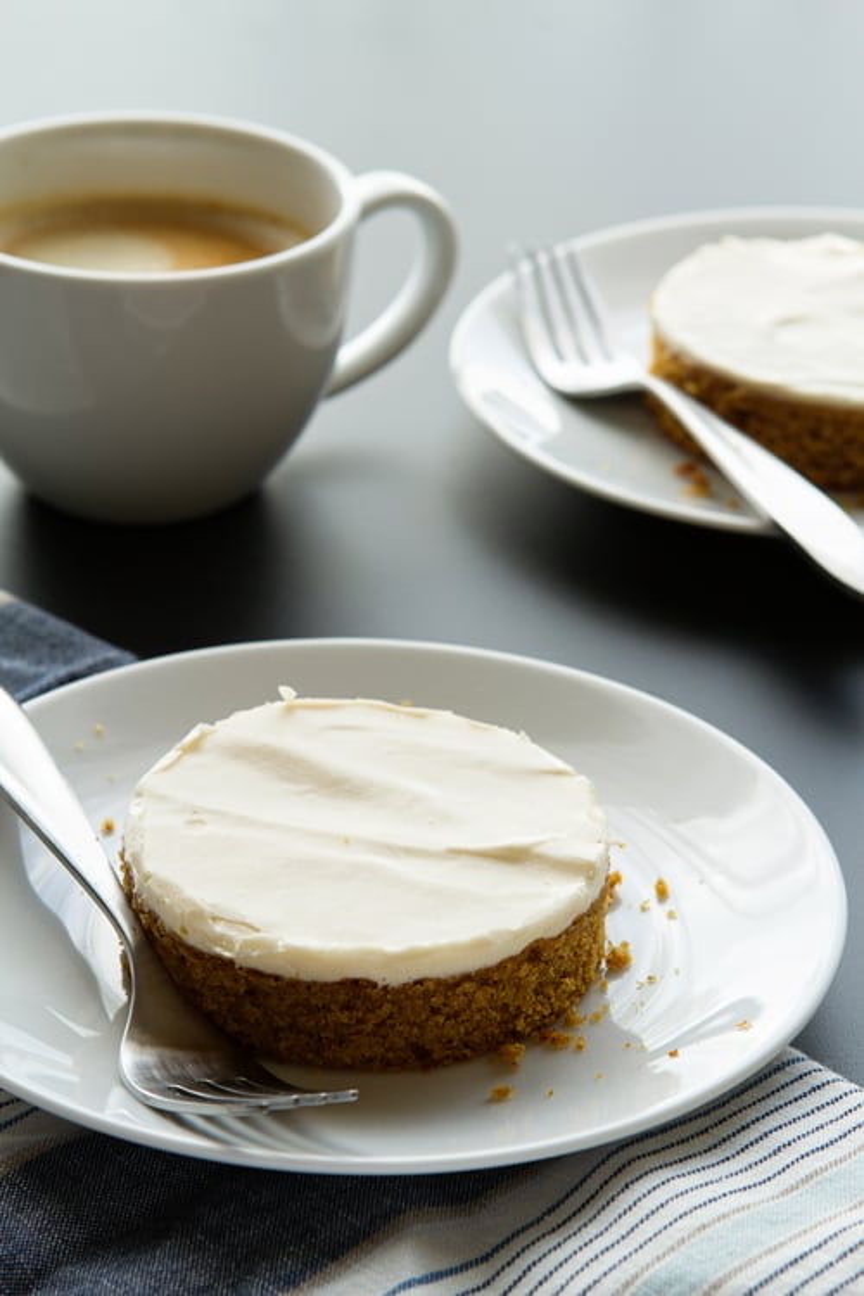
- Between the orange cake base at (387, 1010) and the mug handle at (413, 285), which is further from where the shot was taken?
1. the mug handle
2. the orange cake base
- 1. the mug handle
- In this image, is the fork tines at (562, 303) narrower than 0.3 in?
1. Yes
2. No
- 2. No
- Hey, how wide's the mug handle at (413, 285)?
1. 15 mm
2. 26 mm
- 2. 26 mm
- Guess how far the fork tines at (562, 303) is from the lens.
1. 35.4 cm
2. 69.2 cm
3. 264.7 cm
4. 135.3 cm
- 2. 69.2 cm
